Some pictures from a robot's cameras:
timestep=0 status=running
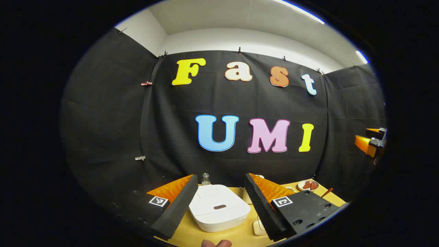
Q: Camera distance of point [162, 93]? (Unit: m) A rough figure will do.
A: 0.83 metres
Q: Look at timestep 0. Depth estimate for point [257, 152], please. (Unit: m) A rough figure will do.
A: 0.78 metres
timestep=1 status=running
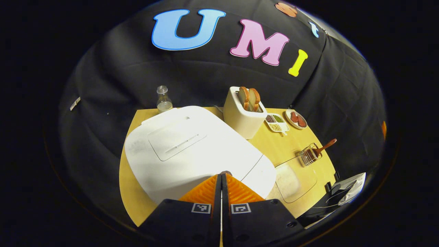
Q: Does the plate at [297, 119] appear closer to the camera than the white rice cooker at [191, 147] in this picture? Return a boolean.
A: false
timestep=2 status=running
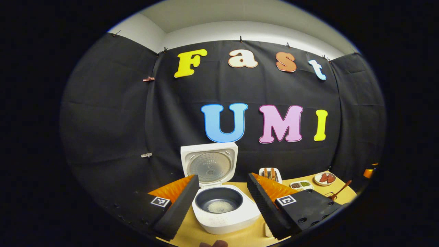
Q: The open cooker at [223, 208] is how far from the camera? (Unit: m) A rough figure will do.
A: 0.38 metres
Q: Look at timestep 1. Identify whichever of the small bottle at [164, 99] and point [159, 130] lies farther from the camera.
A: the small bottle at [164, 99]
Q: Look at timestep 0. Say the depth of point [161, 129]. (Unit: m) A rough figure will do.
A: 0.82 metres
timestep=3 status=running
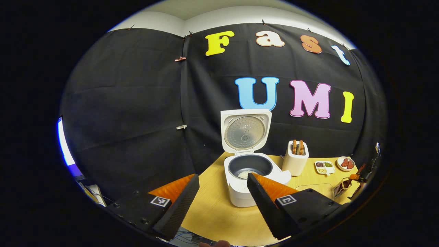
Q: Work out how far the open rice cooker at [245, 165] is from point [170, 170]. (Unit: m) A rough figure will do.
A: 0.70 metres
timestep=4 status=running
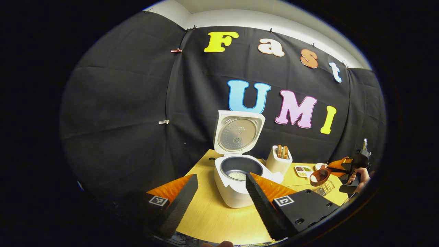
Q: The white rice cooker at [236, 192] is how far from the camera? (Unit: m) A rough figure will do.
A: 0.29 metres
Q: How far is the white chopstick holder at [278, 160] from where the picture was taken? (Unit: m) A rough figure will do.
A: 0.54 metres
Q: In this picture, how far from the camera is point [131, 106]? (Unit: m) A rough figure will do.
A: 0.52 metres
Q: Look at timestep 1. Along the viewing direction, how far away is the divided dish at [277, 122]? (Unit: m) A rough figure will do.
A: 0.61 metres
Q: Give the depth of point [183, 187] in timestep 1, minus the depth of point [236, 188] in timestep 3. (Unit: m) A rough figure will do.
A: -0.15 metres
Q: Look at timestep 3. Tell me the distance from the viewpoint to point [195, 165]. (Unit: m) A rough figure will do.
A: 1.07 metres
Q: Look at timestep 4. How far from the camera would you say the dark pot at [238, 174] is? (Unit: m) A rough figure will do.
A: 0.53 metres
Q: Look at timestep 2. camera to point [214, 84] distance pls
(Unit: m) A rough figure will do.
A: 0.75 metres
